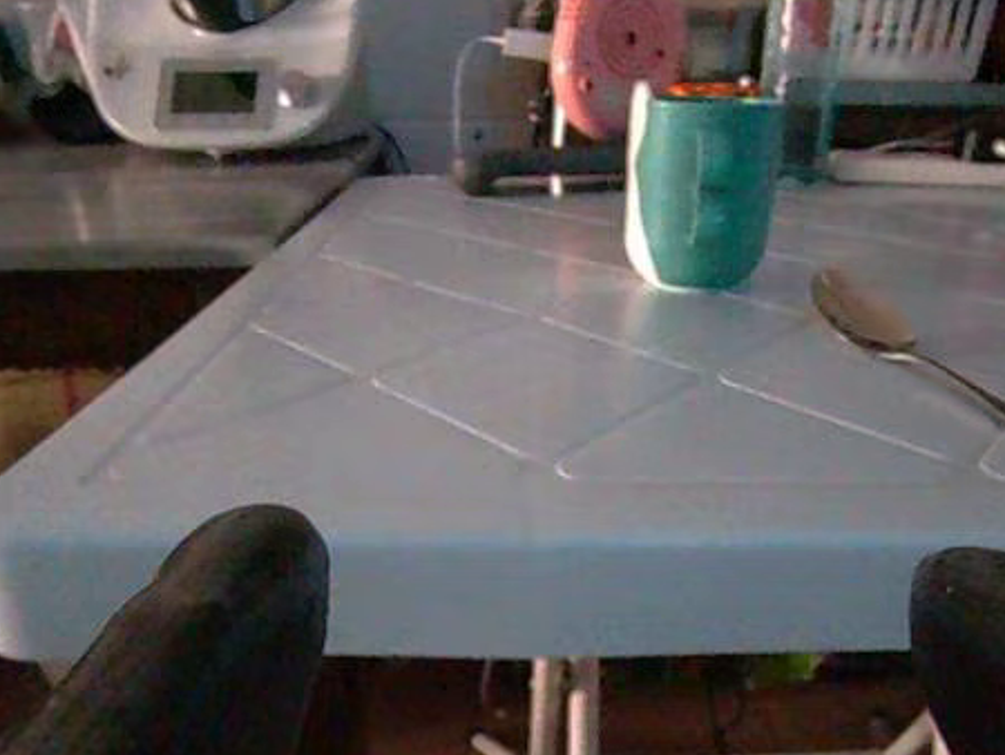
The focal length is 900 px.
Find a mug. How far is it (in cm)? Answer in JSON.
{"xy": [704, 155], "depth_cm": 42.8}
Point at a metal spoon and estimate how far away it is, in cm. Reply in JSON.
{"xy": [863, 320], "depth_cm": 39.3}
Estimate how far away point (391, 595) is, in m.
0.25
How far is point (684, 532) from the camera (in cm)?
24.7
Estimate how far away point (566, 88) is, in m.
0.81
